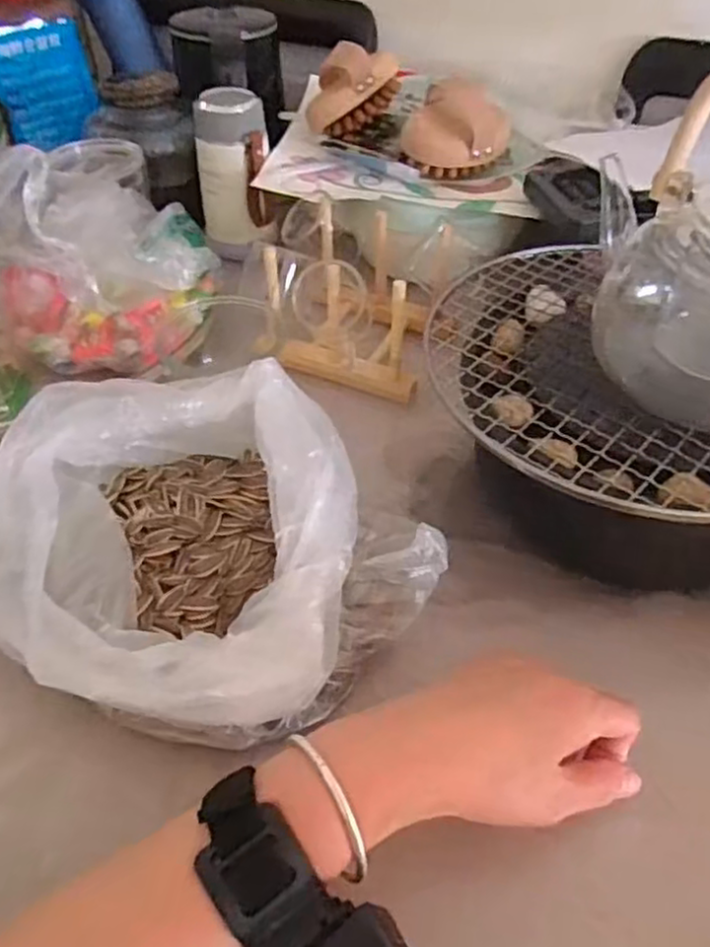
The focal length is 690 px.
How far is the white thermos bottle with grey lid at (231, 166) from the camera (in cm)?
66.5
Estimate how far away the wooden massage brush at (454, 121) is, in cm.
61.6
